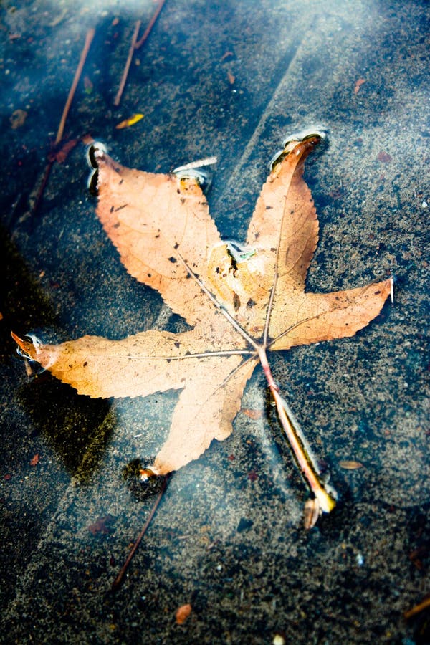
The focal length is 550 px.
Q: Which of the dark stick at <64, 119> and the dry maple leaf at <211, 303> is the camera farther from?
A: the dark stick
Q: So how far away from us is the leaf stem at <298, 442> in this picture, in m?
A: 0.168 m
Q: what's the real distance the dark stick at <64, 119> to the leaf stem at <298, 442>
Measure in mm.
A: 186 mm
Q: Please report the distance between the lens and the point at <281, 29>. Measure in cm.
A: 24.2 cm
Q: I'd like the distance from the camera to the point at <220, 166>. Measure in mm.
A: 220 mm
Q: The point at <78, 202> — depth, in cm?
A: 23.2 cm
